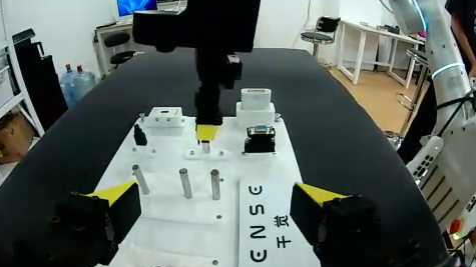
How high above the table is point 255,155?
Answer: 0.0 cm
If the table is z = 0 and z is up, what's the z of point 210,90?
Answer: 11.3 cm
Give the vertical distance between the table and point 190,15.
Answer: 18.2 cm
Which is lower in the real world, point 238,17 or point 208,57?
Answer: point 208,57
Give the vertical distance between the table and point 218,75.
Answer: 12.8 cm
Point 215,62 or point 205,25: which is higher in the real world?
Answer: point 205,25
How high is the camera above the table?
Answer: 19.4 cm
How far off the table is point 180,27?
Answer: 17.2 cm
